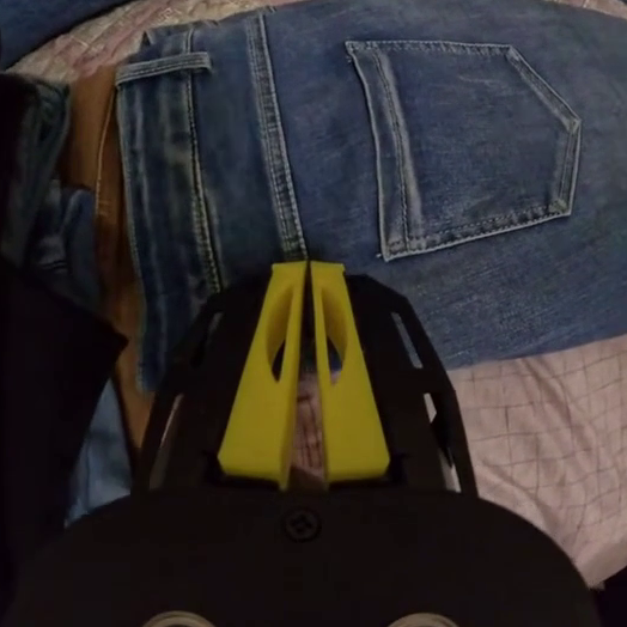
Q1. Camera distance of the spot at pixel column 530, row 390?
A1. about 24.7 centimetres

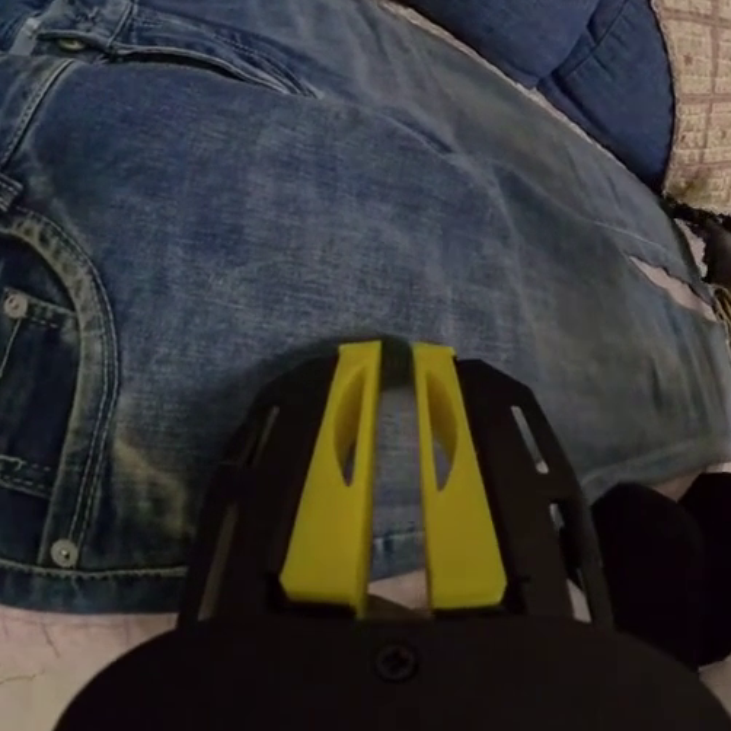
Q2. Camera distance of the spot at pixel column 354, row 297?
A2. about 26.6 centimetres

